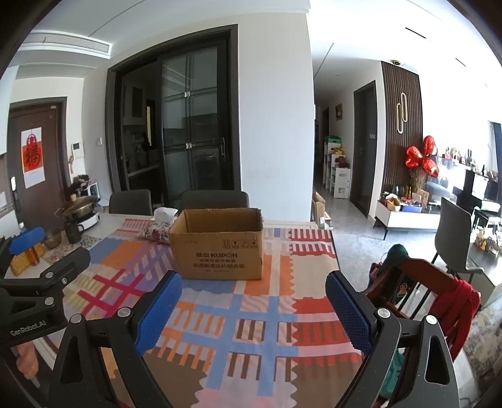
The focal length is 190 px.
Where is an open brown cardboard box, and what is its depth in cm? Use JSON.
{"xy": [218, 243], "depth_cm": 44.5}
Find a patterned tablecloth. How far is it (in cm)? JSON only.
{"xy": [251, 317], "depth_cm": 38.1}
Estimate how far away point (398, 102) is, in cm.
160.8
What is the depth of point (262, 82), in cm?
126.0
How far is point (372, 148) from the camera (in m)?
2.509
